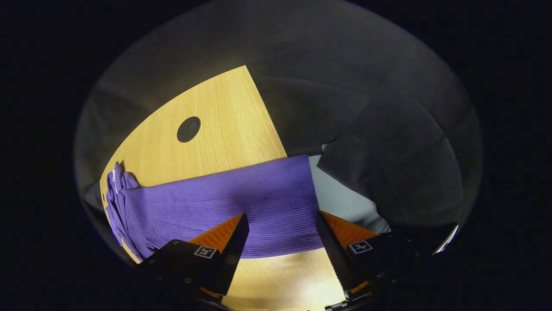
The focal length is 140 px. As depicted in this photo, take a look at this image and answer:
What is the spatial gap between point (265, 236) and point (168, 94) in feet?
1.221

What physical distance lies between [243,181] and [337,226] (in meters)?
0.123

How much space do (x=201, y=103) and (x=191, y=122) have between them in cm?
5.0

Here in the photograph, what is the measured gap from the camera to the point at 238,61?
0.700 ft

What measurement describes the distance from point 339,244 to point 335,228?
0.025 m

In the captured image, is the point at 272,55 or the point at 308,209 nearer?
the point at 308,209

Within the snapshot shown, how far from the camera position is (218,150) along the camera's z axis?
7.54 inches

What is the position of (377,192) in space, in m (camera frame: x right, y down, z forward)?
(0.505, 0.190, 0.532)

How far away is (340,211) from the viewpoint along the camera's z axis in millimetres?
661

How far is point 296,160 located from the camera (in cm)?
17.1

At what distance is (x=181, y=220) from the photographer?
0.157 m

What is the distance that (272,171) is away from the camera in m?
0.169

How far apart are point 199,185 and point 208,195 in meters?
0.023

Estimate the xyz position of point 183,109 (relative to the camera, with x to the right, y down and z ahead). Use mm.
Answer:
(-193, -116, 221)

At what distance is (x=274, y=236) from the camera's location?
5.62 inches

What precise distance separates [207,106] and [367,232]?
304 mm

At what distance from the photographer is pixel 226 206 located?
160 mm

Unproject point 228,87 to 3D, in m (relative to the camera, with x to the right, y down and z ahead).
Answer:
(-0.093, -0.159, 0.225)

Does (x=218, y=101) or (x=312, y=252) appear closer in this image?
(x=312, y=252)

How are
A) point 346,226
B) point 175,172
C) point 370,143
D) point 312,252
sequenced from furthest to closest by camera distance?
1. point 370,143
2. point 175,172
3. point 312,252
4. point 346,226

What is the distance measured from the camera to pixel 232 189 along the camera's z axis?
6.54 inches

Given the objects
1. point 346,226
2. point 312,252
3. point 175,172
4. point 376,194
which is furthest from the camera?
point 376,194

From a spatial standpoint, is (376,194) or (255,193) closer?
(255,193)
